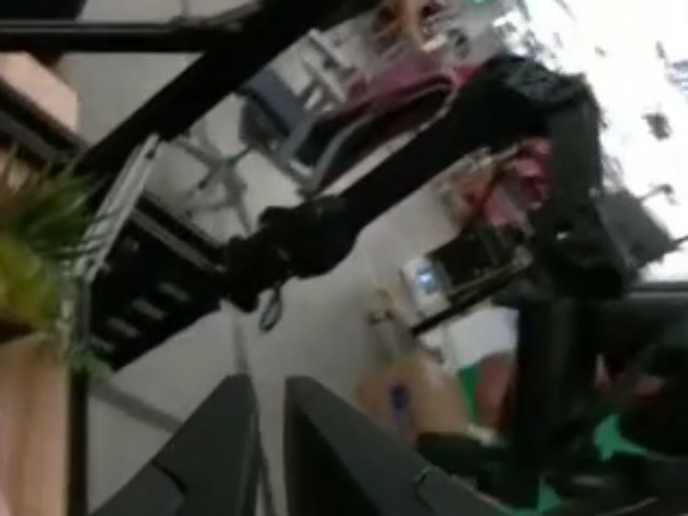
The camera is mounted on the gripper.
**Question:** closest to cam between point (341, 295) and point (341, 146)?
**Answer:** point (341, 146)

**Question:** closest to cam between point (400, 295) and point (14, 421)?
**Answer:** point (14, 421)

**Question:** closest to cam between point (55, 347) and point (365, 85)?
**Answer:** point (55, 347)

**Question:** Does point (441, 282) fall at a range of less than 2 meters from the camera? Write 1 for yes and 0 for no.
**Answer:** 0

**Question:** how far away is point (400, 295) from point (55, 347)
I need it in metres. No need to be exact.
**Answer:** 4.5 meters

